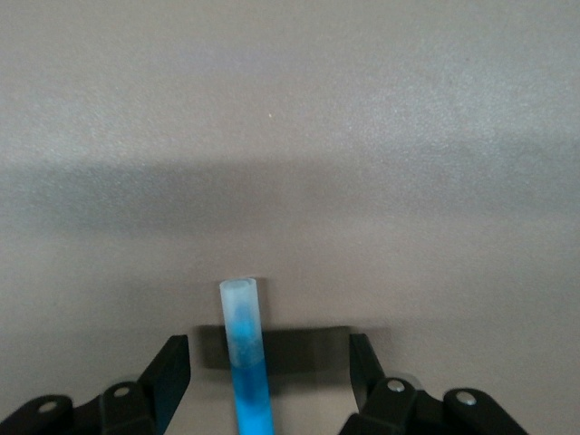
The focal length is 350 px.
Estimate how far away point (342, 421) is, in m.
0.164
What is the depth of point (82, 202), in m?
0.150
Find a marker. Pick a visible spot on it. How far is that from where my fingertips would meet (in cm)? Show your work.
Where the fingertips would meet: pixel (269, 346), depth ≈ 16.4 cm
Marker: pixel (245, 363), depth ≈ 14.7 cm
Forward = object depth - fingertip depth = 14.7 - 16.4 = -1.7 cm
Right of the fingertips ≈ -0.9 cm
Down from the fingertips ≈ 0.1 cm
Total distance = √(forward² + right² + down²) = √((-1.7)² + (-0.9)² + 0.1²) = 1.9 cm
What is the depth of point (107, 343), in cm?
16.0
